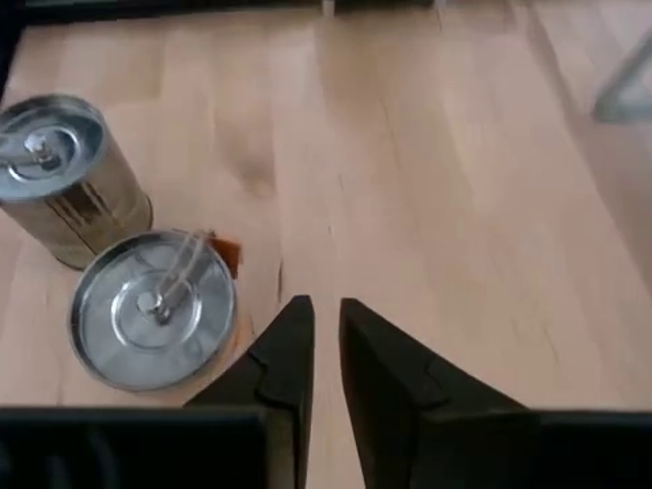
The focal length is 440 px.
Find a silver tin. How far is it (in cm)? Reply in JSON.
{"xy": [68, 192], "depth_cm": 23.3}
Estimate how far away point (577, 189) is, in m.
0.323
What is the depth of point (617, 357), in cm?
26.8
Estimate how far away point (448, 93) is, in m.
0.369
